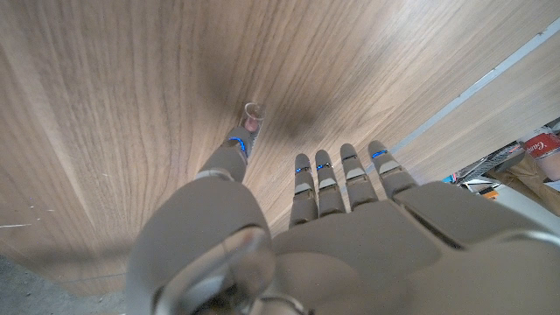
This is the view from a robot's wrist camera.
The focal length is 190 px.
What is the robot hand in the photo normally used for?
It is used for grasping and handling objects.

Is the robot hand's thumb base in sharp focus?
No, the parts of the hand closest to the camera look soft and blurry.

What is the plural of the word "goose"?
Geese

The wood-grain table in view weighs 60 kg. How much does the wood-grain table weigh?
60 kg

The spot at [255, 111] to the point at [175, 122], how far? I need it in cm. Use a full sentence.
From the spot at [255, 111] to the point at [175, 122] it is 6.5cm.

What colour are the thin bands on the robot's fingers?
Blue

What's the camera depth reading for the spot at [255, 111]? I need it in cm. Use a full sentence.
From the lens, the spot at [255, 111] is about 16.4cm away.

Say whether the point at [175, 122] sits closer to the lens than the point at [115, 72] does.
no

